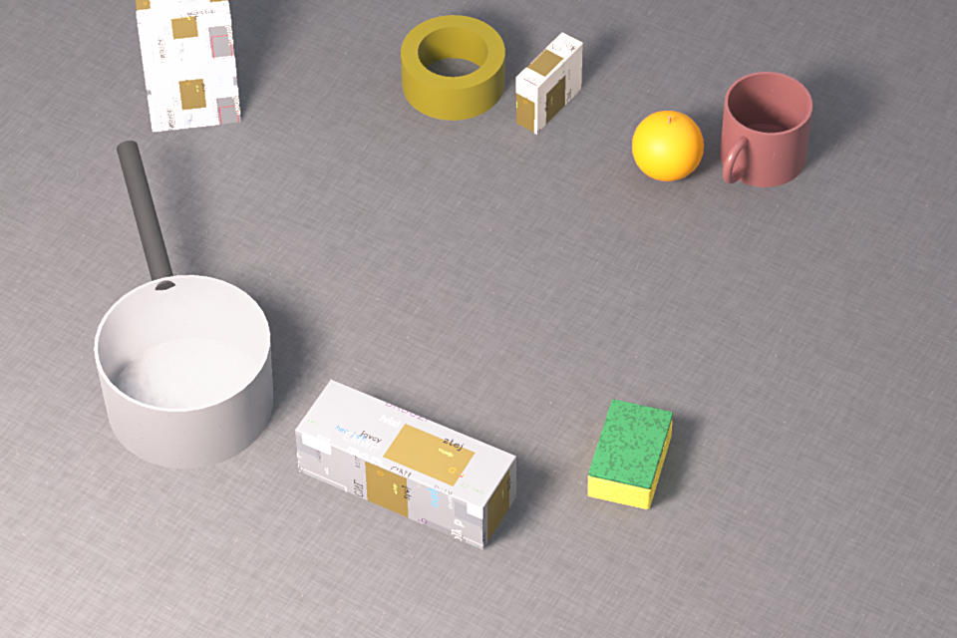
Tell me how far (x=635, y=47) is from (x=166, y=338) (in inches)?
25.28

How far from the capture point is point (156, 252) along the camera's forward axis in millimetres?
2849

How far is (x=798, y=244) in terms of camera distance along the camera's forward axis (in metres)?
2.983

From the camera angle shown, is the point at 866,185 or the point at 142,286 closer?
the point at 142,286

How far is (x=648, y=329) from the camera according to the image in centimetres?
291.2

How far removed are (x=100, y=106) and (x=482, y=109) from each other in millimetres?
415

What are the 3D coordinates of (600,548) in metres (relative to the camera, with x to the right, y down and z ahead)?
(0.116, 0.219, 2.741)

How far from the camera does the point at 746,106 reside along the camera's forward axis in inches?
120.53

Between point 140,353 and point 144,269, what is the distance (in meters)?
0.116

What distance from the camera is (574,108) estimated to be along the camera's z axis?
3.110 meters

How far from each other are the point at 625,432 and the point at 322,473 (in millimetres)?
296

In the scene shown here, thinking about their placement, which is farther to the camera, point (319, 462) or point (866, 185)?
point (866, 185)

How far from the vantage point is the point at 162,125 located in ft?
10.122

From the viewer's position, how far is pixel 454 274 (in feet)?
9.713

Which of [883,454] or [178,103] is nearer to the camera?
[883,454]

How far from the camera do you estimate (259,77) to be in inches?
123.73

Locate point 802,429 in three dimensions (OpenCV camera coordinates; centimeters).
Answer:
(31.9, 10.8, 283.0)
